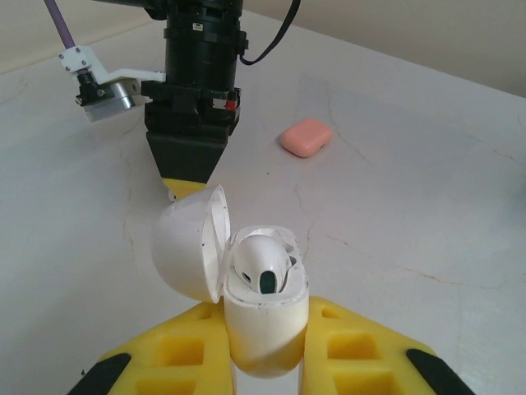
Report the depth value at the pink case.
37.0 cm
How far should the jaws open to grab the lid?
1.9 cm
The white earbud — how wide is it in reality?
1.4 cm
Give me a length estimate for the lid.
2.7 cm
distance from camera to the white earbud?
7.2 cm
